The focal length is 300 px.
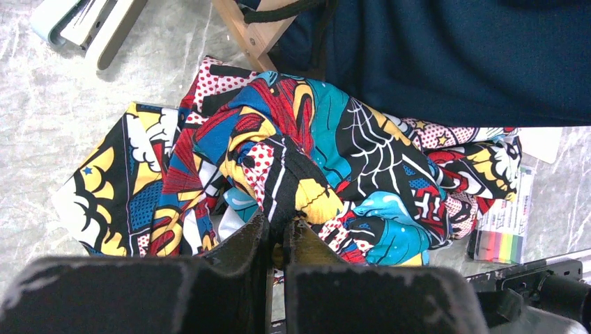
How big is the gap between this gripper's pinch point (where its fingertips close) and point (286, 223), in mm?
38

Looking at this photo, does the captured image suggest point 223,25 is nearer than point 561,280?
Yes

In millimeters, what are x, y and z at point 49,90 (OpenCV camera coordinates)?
(-201, -65, 244)

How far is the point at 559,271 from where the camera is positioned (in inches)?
19.10

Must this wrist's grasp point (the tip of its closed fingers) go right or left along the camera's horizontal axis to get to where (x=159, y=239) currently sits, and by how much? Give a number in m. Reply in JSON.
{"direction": "left", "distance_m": 0.101}

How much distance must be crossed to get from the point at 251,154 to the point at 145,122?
0.182 metres

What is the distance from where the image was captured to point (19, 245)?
0.787 feet

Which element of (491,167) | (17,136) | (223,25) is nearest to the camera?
(17,136)

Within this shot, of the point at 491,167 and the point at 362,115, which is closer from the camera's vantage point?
the point at 362,115

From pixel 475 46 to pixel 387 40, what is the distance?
0.193 feet

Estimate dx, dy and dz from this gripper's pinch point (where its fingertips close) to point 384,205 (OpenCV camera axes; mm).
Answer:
(81, 13, 103)

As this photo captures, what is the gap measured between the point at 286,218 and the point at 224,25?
24.7cm

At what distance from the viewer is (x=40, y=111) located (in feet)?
0.792

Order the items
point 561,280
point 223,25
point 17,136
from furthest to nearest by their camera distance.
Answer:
point 561,280, point 223,25, point 17,136

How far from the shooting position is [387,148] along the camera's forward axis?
0.823 feet

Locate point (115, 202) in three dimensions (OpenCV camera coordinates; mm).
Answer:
(-152, 28, 253)

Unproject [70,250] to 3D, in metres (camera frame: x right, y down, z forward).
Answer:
(-0.191, 0.069, 0.252)

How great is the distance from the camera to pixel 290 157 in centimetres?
12.2

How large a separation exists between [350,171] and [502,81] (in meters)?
0.117

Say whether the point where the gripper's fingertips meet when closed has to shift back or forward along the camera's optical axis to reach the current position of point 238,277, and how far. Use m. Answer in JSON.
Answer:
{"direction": "back", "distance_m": 0.105}

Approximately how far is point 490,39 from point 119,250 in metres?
0.299

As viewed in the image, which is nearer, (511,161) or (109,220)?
(109,220)

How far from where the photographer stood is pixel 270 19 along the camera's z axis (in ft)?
0.662

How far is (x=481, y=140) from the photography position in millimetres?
322

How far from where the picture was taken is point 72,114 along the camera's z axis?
25.0 cm

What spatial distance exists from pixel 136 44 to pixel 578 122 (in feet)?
1.127

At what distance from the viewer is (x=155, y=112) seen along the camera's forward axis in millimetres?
265
